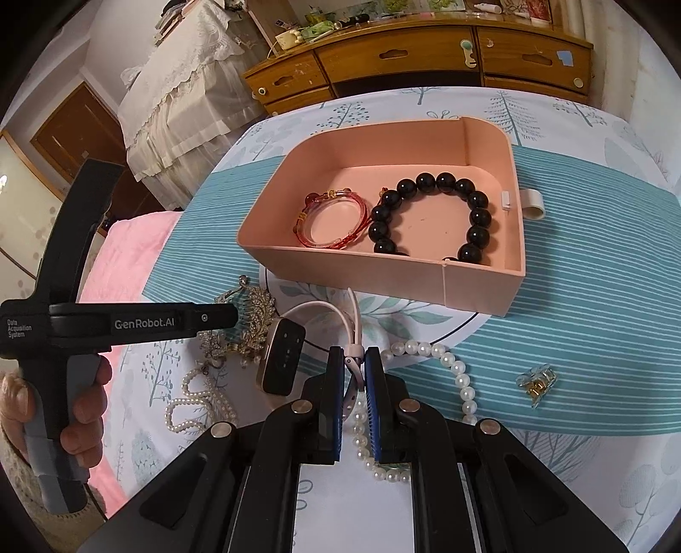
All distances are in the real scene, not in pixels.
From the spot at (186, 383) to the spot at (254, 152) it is 33.1cm.
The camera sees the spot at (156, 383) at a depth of 20.6cm.
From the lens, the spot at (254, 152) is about 33.8cm away.
